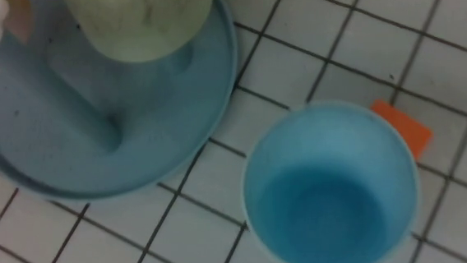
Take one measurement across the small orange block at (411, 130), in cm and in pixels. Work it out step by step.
True size ≈ 3.8 cm
Edge pixels: (386, 102), (425, 147)
Apparent size = √((425 − 386)² + (147 − 102)²) = 60 px
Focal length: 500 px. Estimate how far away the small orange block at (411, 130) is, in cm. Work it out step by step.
Depth = focal length × true size ÷ apparent size = 500 × 3.8 ÷ 60 = 31.7 cm
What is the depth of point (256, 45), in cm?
34.4
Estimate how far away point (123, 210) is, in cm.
33.5
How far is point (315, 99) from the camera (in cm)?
32.8
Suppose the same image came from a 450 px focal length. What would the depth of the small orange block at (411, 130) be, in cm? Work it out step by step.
Depth = focal length × true size ÷ apparent size = 450 × 3.8 ÷ 60 = 28.5 cm
